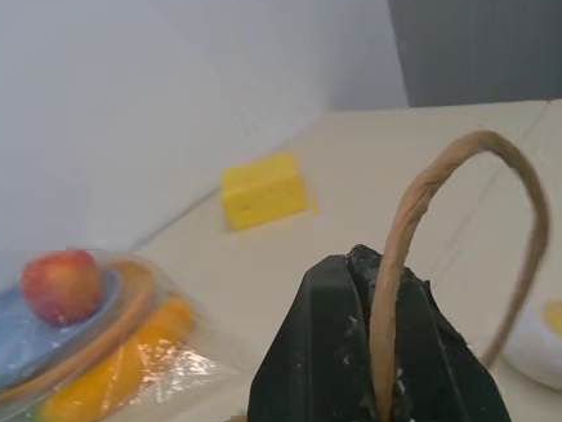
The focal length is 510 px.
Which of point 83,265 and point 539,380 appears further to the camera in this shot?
point 83,265

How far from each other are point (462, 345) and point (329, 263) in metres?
0.03

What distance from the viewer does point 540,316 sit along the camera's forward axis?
0.29 metres

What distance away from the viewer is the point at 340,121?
912mm

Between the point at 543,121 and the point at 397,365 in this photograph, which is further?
the point at 543,121

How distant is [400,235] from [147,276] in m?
0.47

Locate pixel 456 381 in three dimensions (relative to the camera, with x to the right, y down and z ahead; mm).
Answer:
(21, 21, 60)

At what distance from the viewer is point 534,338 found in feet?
0.96

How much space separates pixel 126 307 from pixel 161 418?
0.346ft

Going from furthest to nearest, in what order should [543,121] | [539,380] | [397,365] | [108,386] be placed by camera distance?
1. [543,121]
2. [108,386]
3. [539,380]
4. [397,365]

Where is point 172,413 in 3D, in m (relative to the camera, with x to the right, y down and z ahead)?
(-0.083, 0.155, 0.395)

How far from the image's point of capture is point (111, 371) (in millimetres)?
412

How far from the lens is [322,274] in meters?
0.08

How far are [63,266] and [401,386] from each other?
1.635 ft

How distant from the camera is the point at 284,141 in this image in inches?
35.76

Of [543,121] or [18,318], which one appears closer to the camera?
[18,318]

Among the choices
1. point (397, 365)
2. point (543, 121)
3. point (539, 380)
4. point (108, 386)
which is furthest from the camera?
point (543, 121)

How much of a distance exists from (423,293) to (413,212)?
0.01 meters

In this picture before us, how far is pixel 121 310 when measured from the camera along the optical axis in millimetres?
449

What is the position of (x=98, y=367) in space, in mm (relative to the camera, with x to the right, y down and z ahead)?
(-145, 125, 415)

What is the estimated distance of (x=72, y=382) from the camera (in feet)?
1.34

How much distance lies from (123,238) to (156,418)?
34.2 centimetres

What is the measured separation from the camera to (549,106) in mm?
675
